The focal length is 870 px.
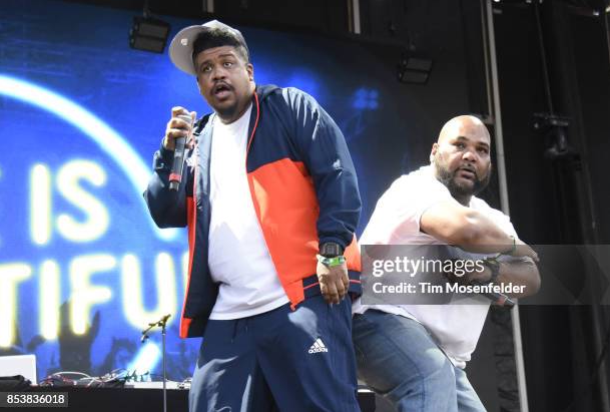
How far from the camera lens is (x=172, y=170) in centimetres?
253

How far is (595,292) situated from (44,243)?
3.99m

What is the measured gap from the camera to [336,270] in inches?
93.0

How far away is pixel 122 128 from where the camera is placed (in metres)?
5.80

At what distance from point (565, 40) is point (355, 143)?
79.0 inches

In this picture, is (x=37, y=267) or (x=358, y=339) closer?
(x=358, y=339)

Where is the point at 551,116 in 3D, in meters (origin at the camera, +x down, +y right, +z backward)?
(-0.69, 1.89, -6.65)

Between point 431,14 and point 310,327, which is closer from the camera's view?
point 310,327

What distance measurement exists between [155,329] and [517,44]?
384 centimetres

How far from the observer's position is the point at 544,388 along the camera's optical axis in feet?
21.9

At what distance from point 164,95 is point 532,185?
9.92 ft

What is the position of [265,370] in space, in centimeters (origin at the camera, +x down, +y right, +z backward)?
(44, -11, -234)

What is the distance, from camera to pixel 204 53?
8.88ft

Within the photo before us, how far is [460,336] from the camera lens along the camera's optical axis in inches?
103

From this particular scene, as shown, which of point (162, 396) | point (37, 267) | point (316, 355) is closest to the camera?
point (316, 355)

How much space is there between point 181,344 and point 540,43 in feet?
12.5

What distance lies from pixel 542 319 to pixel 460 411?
14.3ft

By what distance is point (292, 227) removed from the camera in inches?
96.7

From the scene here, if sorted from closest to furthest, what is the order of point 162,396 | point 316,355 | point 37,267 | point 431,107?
point 316,355 → point 162,396 → point 37,267 → point 431,107

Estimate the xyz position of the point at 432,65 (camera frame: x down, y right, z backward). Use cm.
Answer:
(-106, 97, -657)

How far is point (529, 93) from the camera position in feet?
23.4

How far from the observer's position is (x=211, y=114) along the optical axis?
9.59ft

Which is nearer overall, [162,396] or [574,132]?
[162,396]
